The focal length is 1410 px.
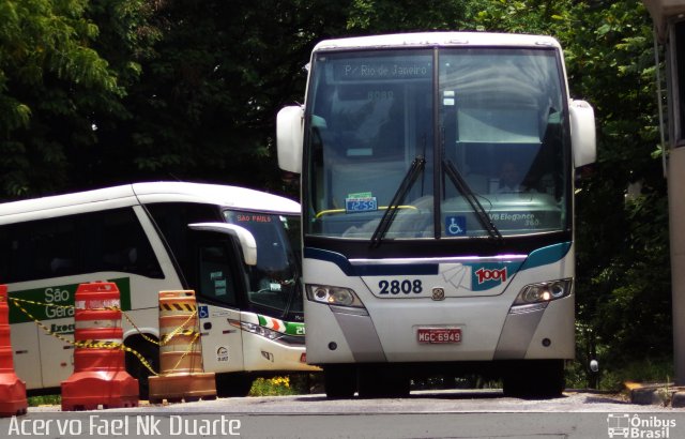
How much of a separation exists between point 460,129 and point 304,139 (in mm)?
1464

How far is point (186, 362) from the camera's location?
15.1 meters

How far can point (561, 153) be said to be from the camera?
516 inches

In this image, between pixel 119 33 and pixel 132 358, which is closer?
pixel 132 358

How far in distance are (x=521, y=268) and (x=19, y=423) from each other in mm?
4675

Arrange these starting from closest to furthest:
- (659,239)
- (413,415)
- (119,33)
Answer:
(413,415)
(659,239)
(119,33)

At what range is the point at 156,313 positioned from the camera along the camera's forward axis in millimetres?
19875

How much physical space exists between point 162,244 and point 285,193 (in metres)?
10.1

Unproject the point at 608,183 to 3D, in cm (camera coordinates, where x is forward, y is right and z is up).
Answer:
(2086, 394, 53)

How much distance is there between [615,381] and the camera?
60.1 ft

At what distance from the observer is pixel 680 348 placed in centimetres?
1236

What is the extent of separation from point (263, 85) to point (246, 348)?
10.8 metres

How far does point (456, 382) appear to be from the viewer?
3509 cm

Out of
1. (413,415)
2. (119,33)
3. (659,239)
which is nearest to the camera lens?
(413,415)

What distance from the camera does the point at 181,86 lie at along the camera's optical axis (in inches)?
1047

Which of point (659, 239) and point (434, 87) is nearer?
point (434, 87)

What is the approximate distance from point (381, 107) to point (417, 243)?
52.6 inches

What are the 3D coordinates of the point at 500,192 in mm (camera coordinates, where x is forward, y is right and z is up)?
(12977, 1454, 251)

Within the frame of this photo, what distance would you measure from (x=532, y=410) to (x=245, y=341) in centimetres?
897

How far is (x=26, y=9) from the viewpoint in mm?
17469

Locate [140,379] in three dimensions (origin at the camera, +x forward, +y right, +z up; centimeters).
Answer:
(1988, -285, -226)

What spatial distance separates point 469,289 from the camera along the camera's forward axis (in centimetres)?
1283

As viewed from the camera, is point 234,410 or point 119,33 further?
point 119,33
